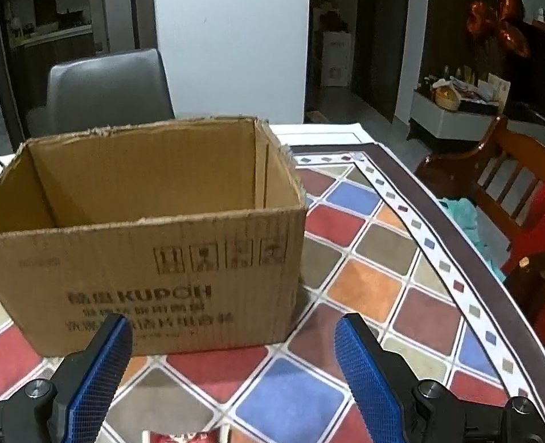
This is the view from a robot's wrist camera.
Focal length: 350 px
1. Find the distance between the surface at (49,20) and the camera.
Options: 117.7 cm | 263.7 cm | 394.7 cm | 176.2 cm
263.7 cm
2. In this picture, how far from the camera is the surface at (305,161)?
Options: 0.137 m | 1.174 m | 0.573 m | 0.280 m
0.573 m
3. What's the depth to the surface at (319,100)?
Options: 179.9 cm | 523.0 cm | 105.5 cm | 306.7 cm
306.7 cm
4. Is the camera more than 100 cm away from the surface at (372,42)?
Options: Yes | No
Yes
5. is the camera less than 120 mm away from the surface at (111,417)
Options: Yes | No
No
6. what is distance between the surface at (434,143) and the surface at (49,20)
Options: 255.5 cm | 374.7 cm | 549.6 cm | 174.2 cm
374.7 cm
